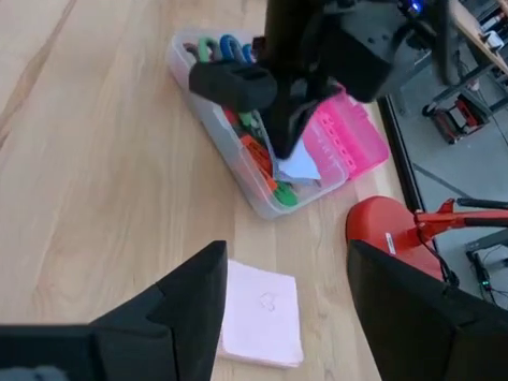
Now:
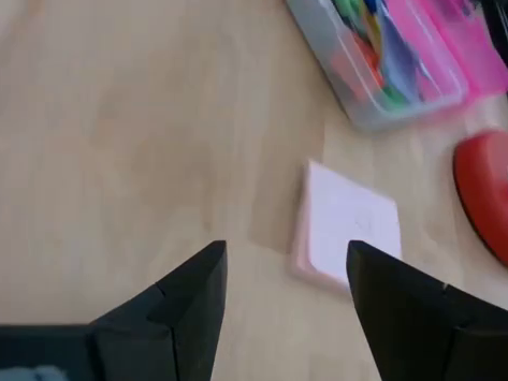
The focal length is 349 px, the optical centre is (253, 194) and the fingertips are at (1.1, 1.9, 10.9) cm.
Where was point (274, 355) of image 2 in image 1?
out of view
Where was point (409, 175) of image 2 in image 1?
[308, 247]
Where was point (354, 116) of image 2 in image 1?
[257, 208]
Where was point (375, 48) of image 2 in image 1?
[269, 157]
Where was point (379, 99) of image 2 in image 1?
[274, 199]
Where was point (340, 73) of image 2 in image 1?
[242, 176]
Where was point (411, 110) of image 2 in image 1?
[301, 203]
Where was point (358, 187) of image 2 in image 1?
[263, 272]
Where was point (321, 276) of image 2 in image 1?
[234, 356]
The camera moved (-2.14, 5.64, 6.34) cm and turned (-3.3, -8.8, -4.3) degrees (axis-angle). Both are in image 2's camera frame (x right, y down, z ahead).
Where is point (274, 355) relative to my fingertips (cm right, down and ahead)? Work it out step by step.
Same point in image 1: out of view, so can't triangulate
Estimated depth ≈ 17.0 cm
Right of the camera = (x − centre x) × depth ÷ focal length = (274 − 253) × 17.0 ÷ 349 = 1.0 cm
Down from the camera = (y − centre y) × depth ÷ focal length = (355 − 194) × 17.0 ÷ 349 = 7.8 cm
From the fingertips = (right, down, depth) − fingertips = (1.0, 7.8, 17.0) − (1.1, 1.9, 10.9) = (-0.1, 5.9, 6.1) cm
Between the fingers? no
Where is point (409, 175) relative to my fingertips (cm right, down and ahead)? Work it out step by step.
Same point in image 1: (308, 247)
Lens distortion: small
Without the rotation = (308, 247) rotated by (3.3, 8.8, 4.3) degrees = (361, 234)
Parallax in y = 234 − 175 = 59 px
Pixels from centre = 234 − 194 = 40 px
Depth = (focal length × move down − pixels from centre × move ahead) ÷ parallax = (349 × 5.64 − 40 × 6.34) ÷ 59 = (1968.36 − 253.6) ÷ 59 = 1714.76 ÷ 59 = 29.1 cm
Right of the camera = (x − centre x) × depth ÷ focal length = (409 − 253) × 29.1 ÷ 349 = 13.0 cm
Down from the camera = (y − centre y) × depth ÷ focal length = (175 − 194) × 29.1 ÷ 349 = -1.6 cm
From the fingertips = (right, down, depth) − fingertips = (13.0, -1.6, 29.1) − (1.1, 1.9, 10.9) = (11.9, -3.5, 18.2) cm
Between the fingers? no
